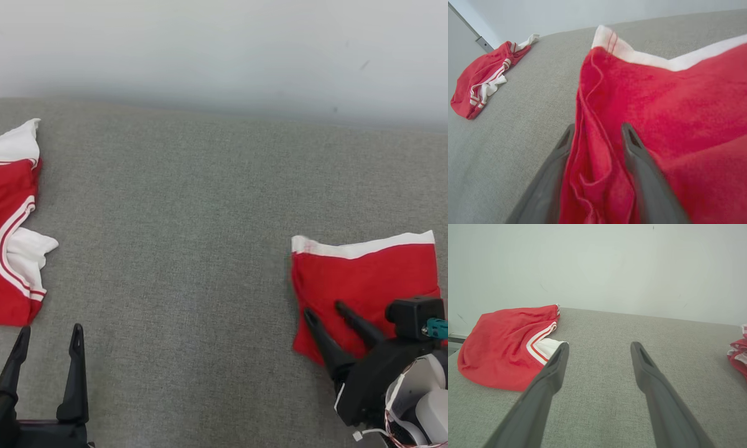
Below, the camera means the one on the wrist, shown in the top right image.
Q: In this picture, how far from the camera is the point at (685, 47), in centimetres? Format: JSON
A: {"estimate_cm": 17.8}
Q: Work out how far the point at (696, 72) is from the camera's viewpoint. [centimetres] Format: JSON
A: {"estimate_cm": 14.0}
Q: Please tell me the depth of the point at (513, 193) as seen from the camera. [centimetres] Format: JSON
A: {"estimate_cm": 16.3}
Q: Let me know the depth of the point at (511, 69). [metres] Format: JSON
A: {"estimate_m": 0.397}
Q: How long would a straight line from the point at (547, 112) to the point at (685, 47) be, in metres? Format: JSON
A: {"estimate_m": 0.191}
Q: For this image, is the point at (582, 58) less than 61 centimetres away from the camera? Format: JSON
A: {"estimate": true}
